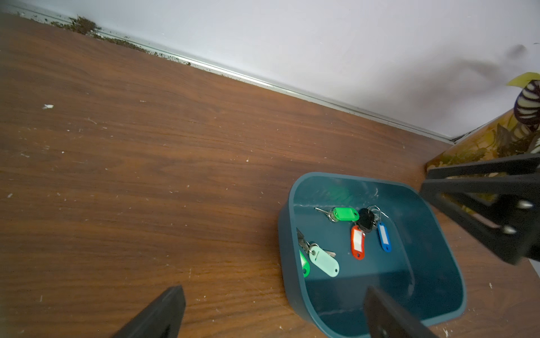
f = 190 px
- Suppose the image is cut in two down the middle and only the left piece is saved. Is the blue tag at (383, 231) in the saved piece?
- no
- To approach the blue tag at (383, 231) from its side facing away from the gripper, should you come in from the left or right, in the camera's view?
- right
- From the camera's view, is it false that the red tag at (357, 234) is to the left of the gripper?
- yes
